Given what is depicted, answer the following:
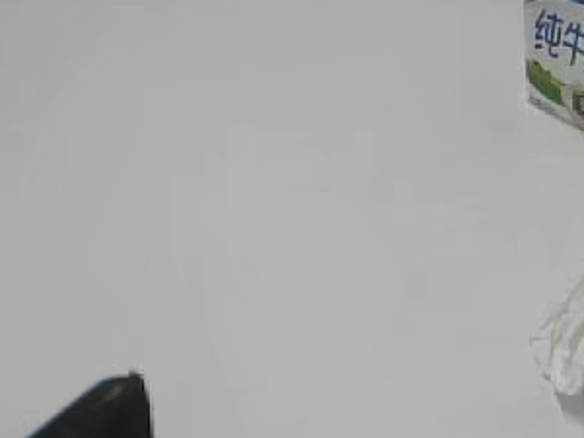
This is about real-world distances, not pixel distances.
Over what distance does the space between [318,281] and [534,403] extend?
0.117m

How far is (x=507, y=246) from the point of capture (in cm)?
42.8

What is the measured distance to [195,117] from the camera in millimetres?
542

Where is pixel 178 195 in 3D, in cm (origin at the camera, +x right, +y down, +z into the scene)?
(-5.8, -1.2, 50.2)

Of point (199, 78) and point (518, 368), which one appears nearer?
point (518, 368)

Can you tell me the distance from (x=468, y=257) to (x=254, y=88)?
0.593 feet

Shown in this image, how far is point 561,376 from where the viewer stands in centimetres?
36.9

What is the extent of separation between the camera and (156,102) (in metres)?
0.559

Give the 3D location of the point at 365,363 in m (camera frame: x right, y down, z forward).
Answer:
(0.031, 0.061, 0.405)

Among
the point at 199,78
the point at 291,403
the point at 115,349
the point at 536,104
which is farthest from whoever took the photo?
the point at 199,78

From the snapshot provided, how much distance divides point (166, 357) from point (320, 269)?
78mm

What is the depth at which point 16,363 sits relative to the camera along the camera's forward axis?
0.452m

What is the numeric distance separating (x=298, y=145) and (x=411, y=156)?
0.063 meters

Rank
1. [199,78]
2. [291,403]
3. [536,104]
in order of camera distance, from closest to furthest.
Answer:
[291,403], [536,104], [199,78]

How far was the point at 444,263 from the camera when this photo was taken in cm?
43.0

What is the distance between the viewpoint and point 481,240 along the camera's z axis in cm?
43.3

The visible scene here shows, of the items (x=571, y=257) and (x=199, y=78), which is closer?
(x=571, y=257)

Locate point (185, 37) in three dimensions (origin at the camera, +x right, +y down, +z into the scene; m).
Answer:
(-0.065, -0.111, 0.596)

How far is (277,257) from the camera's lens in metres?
0.456

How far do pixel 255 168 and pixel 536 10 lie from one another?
164 mm

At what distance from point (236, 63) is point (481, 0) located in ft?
0.490

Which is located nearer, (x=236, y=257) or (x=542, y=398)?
(x=542, y=398)

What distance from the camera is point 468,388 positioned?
38.5 centimetres
